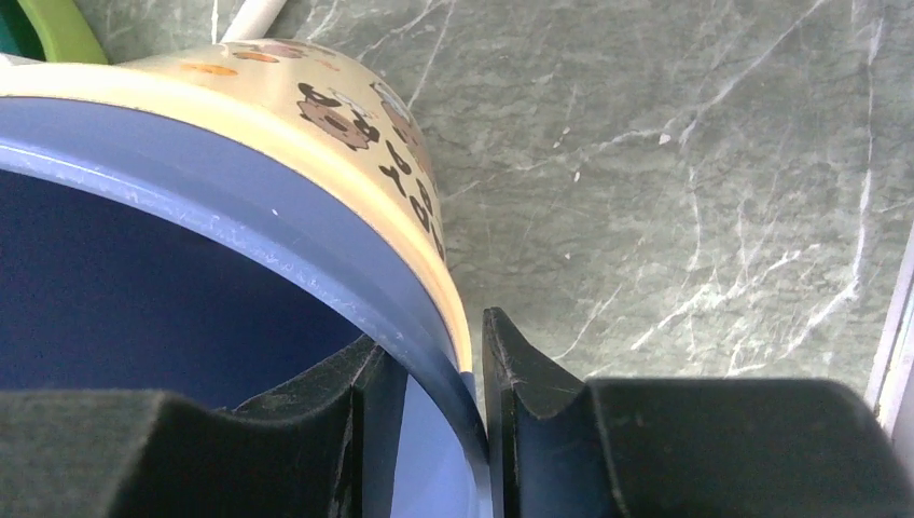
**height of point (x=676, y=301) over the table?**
0.0 cm.

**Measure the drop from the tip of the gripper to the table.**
26.5 cm.

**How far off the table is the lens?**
40.8 cm.

